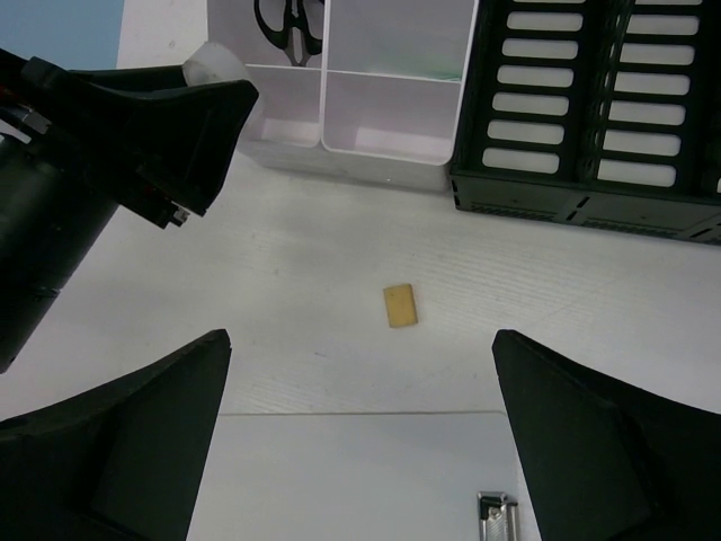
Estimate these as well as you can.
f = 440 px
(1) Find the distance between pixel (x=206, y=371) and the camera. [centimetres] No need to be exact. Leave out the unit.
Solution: 13
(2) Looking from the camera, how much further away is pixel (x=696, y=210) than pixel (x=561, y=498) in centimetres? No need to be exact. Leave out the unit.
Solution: 15
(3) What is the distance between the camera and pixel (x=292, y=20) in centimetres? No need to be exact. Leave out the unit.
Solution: 32
